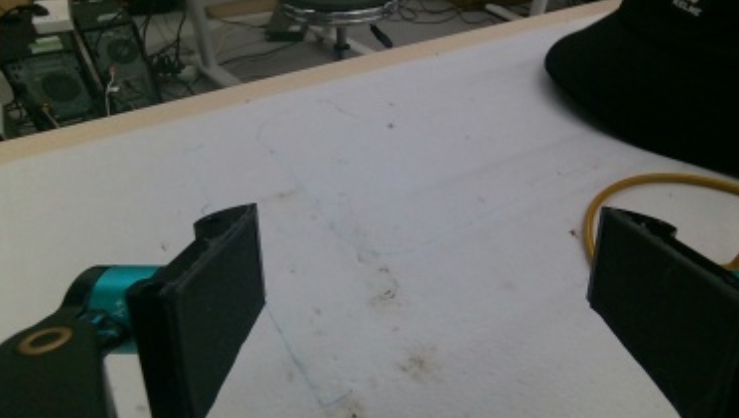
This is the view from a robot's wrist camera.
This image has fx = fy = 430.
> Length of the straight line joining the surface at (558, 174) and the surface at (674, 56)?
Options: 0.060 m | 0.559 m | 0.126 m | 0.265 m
0.126 m
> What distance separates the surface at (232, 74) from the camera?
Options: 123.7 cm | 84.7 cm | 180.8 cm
180.8 cm
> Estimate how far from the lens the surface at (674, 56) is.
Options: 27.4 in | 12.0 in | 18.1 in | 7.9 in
12.0 in
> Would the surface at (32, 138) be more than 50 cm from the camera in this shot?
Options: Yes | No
No
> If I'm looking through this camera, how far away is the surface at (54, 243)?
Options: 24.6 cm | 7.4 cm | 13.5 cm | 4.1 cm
24.6 cm
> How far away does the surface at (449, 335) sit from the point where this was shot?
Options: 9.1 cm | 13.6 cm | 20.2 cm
20.2 cm
